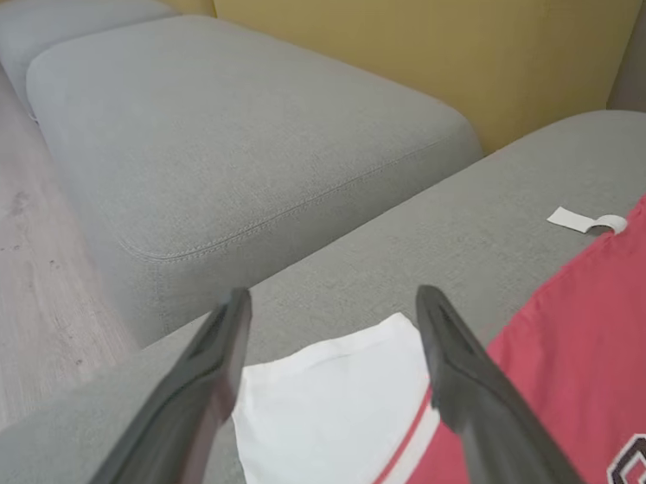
If I'm looking through this camera, how far away is the lighter grey cushion at pixel 227,135? Looks like 59.0 cm.
4 cm: is the spot at pixel 490,469 farther than that from the camera? yes
which one closer to camera, the spot at pixel 328,338 or the spot at pixel 548,75? The spot at pixel 328,338 is closest.
Can you tell me which is farther away, the spot at pixel 610,473 or the spot at pixel 163,149? the spot at pixel 163,149
How far back from the lens is the spot at pixel 624,398? Depth: 23.2 cm.
